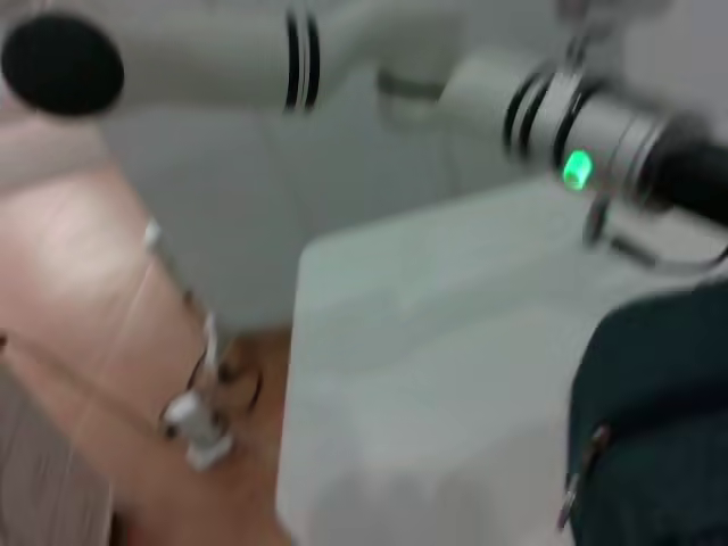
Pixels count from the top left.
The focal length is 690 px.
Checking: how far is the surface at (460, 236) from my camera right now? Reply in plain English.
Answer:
The camera is separated from the surface at (460, 236) by 75.9 centimeters.
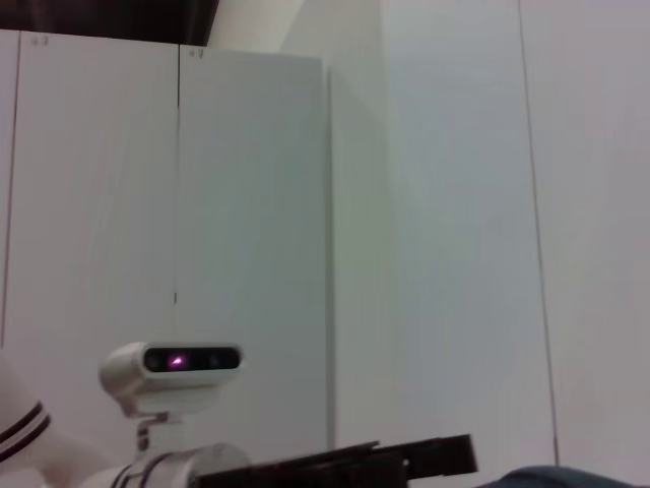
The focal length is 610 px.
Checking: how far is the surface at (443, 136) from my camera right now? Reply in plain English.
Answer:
The camera is separated from the surface at (443, 136) by 92.5 centimeters.
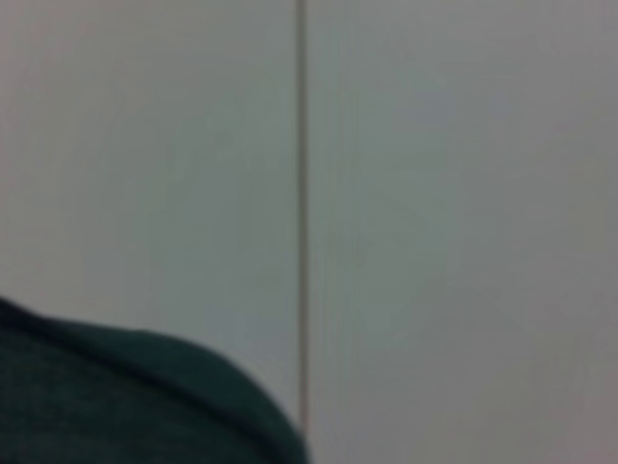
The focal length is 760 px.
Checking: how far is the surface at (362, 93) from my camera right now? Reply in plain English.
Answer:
The camera is separated from the surface at (362, 93) by 45.6 centimeters.
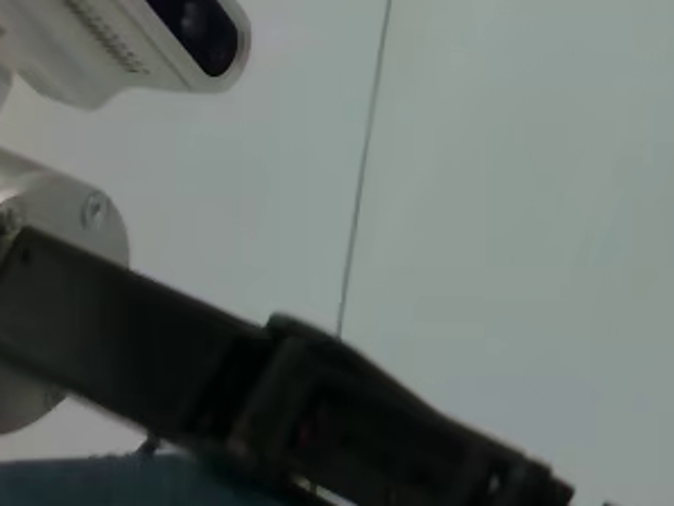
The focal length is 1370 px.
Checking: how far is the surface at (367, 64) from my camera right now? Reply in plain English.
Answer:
The camera is separated from the surface at (367, 64) by 68.7 centimeters.
